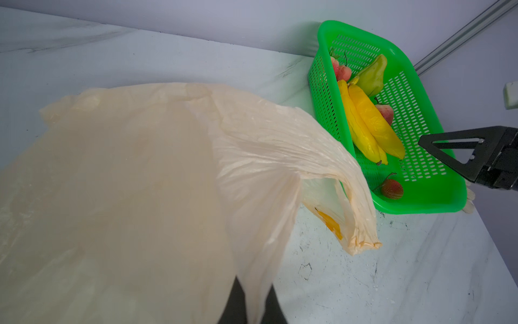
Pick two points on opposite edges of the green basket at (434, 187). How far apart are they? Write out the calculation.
Actual size ~ 37.8 cm
Edge pixels: (330, 20), (422, 212)
Size in pixels = sqrt((422 - 330)**2 + (212 - 20)**2) = 213 px
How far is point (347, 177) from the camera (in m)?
0.174
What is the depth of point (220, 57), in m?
0.382
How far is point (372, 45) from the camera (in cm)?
42.3
